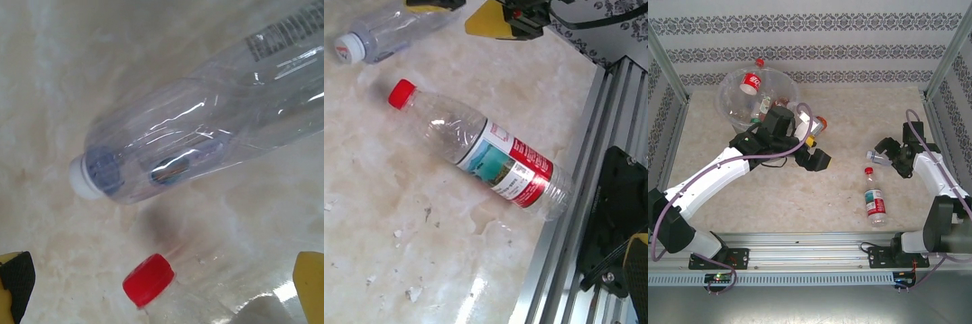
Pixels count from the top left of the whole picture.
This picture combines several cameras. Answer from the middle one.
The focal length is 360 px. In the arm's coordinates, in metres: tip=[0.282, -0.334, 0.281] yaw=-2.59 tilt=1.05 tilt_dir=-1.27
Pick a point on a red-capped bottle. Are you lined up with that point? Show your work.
Red-capped bottle: at (479, 152)
Spot straight below the gripper: (327, 304)
Error right in the picture ≈ 0.121 m
Error up in the picture ≈ 0.140 m
Picture right, in the arm's axes = (cos(yaw), sin(yaw)) = (cos(-2.59), sin(-2.59)) = (-0.852, -0.524)
Picture up, in the arm's axes = (-sin(yaw), cos(yaw)) = (0.524, -0.852)
Move = error right × picture right + error up × picture up = 0.121 × (-0.852, -0.524) + 0.140 × (0.524, -0.852) = (-0.030, -0.183) m
New position = tip + move = (0.282, -0.334) + (-0.030, -0.183) = (0.252, -0.517) m
Length of the move = √((-0.030)² + (-0.183)²) = 0.185 m
Lined up (within 0.02 m)? 0.185 ≥ 0.02, so no
